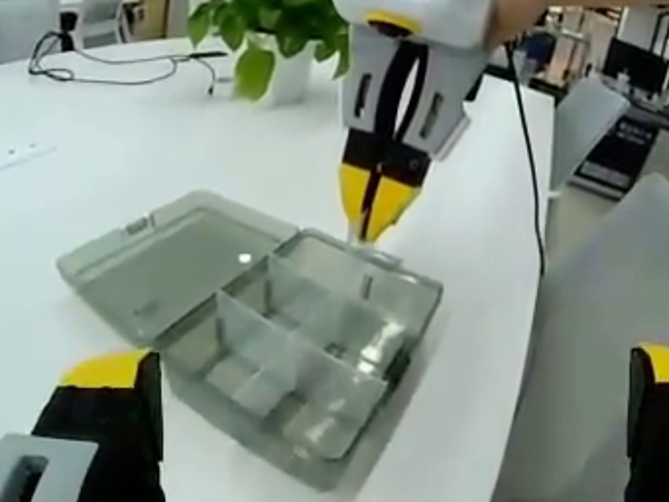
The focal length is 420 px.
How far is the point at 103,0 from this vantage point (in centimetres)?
211.2

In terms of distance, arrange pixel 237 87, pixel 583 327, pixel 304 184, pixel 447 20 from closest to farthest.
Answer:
pixel 447 20 < pixel 583 327 < pixel 304 184 < pixel 237 87

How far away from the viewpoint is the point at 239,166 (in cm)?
49.0

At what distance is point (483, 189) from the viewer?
0.554 meters

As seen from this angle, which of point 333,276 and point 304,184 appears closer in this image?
point 333,276

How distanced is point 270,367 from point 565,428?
19.4cm

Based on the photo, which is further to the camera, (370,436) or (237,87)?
(237,87)

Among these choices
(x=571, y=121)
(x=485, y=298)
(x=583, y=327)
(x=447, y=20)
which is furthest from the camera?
(x=571, y=121)

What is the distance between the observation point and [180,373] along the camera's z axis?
0.200 metres

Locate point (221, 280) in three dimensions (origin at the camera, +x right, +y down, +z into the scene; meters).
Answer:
(-0.079, 0.022, 0.285)

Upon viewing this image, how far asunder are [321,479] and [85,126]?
0.551m

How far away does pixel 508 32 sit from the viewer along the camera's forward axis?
19.4 cm

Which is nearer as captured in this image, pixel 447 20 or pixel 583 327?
pixel 447 20

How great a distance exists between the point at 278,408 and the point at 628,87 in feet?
11.342

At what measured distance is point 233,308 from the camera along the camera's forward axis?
0.239 meters

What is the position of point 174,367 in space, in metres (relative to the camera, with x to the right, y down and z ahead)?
(-0.085, 0.063, 0.202)

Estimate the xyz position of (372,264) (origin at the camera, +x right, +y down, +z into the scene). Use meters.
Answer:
(0.028, 0.010, 0.304)

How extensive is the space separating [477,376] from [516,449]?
2.46 inches

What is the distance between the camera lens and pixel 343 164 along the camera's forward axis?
0.246 m

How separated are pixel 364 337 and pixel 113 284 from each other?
0.181 metres

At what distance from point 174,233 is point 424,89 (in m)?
0.227

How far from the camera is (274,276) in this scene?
293 millimetres

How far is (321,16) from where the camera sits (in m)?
0.611
